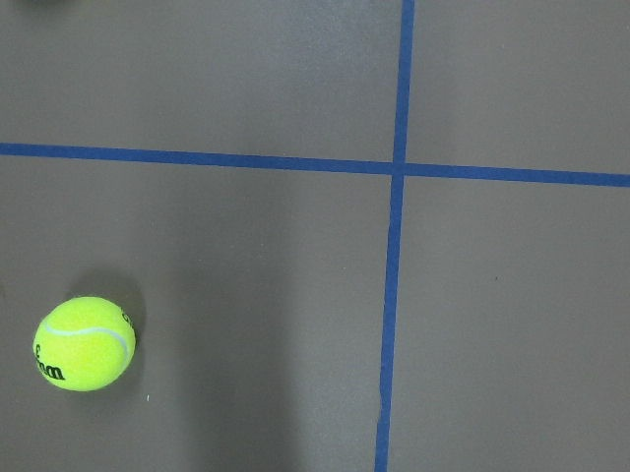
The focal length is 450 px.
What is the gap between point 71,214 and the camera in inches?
14.81

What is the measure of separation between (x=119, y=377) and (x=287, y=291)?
0.513ft

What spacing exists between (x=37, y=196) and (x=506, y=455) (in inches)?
17.30

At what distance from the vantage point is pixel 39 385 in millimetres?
376

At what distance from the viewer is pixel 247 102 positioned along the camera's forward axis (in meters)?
0.373

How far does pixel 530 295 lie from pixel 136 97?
1.181 ft

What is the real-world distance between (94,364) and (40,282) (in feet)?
0.357

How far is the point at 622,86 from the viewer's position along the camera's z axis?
1.193ft

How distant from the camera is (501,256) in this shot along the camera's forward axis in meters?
0.366

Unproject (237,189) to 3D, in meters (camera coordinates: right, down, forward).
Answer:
(-0.064, -0.037, 0.373)

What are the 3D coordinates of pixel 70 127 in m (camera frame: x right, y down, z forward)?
(-0.203, -0.089, 0.377)

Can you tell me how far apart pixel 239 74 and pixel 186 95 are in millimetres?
47

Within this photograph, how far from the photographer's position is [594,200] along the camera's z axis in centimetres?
36.4

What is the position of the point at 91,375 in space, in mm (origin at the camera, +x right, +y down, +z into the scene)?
(-156, 98, 316)

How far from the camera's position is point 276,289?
0.371 metres

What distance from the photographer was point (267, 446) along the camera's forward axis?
1.217 feet

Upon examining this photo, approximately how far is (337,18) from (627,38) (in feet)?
0.771

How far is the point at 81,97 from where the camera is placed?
376 millimetres
